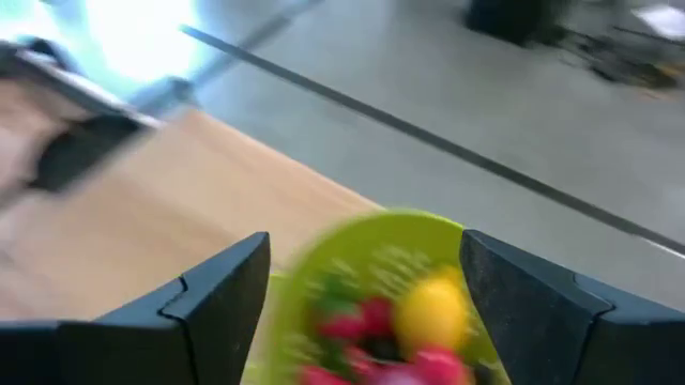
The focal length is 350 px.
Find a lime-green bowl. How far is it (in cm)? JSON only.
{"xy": [391, 245], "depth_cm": 23.0}
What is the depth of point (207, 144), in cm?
32.9
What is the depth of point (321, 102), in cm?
186.2
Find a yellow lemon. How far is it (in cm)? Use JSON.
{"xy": [431, 311], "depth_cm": 20.3}
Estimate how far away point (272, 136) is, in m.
1.70
